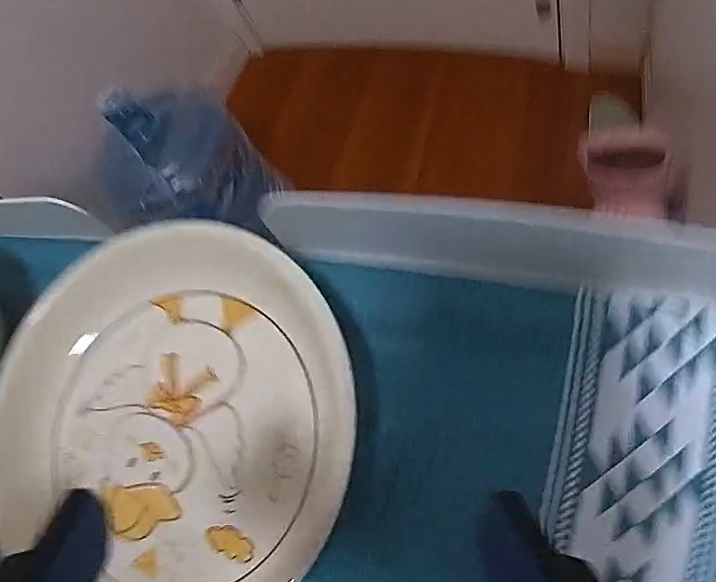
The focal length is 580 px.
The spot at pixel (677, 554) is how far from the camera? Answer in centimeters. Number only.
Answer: 15
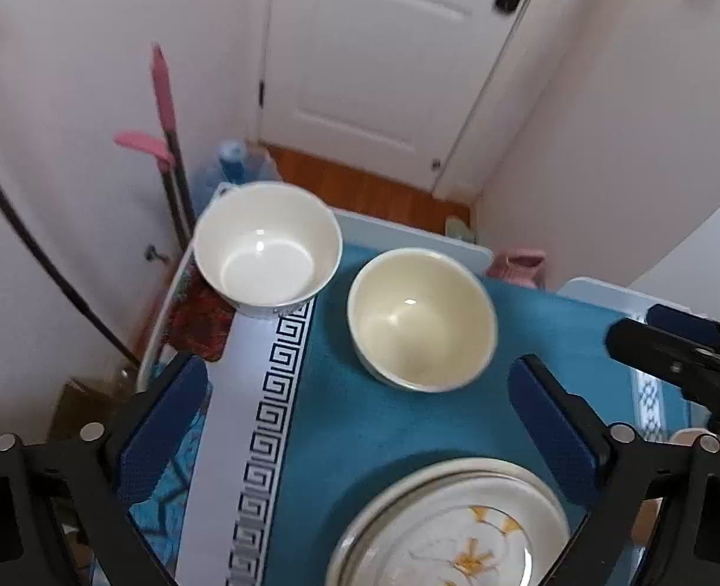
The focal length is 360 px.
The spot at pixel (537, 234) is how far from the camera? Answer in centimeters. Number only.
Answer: 96
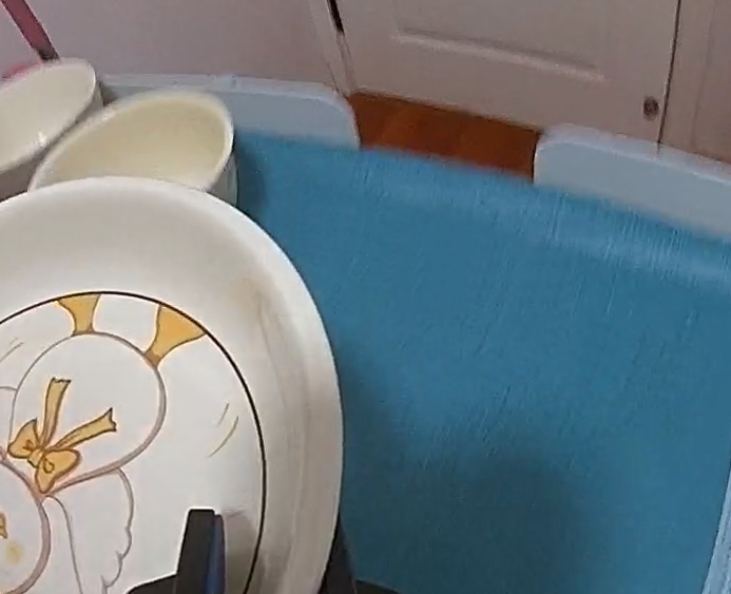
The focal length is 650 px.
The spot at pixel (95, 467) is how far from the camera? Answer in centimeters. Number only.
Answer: 13
